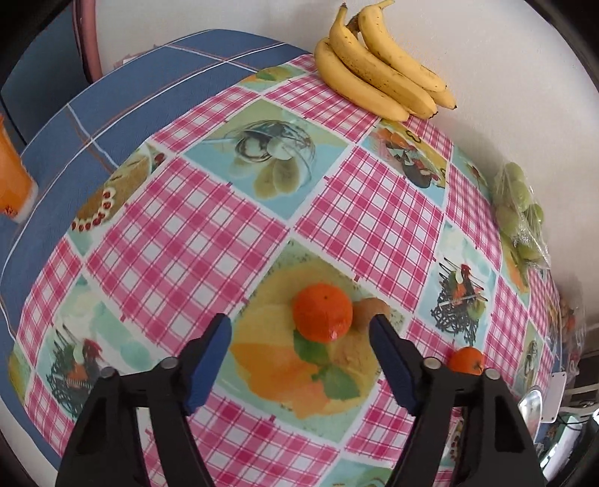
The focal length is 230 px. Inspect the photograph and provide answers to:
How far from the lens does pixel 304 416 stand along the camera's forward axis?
13.1cm

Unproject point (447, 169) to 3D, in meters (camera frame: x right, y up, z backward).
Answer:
(0.209, 0.123, -0.257)

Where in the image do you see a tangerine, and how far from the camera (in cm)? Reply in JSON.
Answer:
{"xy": [322, 313], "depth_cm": 12.8}

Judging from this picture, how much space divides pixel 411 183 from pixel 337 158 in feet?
0.288

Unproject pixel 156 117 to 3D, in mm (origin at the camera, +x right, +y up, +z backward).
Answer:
(-156, 154, -181)

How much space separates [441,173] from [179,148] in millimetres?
309

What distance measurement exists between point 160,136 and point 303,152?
0.472 feet

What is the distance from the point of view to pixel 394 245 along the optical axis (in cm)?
19.0

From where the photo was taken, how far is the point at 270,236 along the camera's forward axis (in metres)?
0.167

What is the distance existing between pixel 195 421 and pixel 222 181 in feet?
0.593

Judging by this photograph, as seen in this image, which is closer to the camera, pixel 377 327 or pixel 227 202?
pixel 377 327

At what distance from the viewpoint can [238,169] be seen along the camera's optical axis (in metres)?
0.179

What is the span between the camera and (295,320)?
0.444 ft

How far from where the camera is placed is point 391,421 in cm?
14.0

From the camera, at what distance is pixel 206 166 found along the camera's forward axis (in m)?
0.174

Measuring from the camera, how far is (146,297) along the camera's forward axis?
0.434ft

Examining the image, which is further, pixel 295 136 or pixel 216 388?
pixel 295 136

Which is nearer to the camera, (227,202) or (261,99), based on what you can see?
(227,202)
